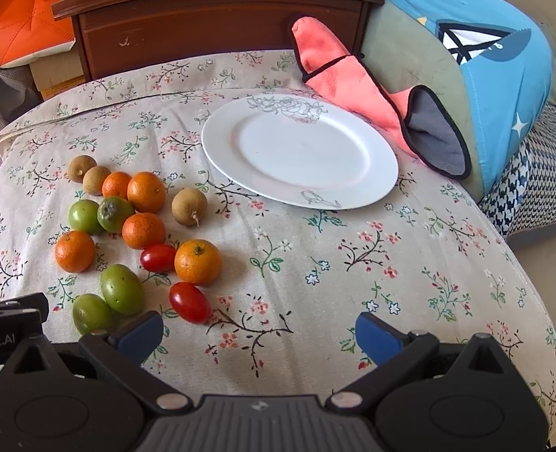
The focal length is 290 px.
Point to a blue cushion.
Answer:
[502, 64]

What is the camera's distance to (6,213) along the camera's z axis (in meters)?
0.215

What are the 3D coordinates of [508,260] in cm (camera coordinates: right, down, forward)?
(25.4, 3.2, 25.0)

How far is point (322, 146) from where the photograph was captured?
1.027 feet

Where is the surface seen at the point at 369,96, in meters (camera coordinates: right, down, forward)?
(0.126, -0.176, 0.363)

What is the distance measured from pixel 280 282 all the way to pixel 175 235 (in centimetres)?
8.9

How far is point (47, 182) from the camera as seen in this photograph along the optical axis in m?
0.248

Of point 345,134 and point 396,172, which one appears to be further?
point 345,134

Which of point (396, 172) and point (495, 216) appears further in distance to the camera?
point (495, 216)

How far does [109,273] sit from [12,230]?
6.25 inches

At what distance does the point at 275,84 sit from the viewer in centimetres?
41.0

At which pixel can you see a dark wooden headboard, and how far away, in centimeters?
(219,20), 34.9 centimeters

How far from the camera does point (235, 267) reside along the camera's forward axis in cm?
20.6

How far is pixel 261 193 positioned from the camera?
234 mm

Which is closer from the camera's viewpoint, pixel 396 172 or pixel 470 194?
pixel 396 172

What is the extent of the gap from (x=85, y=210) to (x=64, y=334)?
97mm

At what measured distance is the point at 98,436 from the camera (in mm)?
36

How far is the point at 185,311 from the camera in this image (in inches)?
6.69

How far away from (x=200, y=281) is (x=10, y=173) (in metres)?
0.308

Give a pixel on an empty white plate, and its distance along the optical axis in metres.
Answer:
(378, 163), 0.297 metres
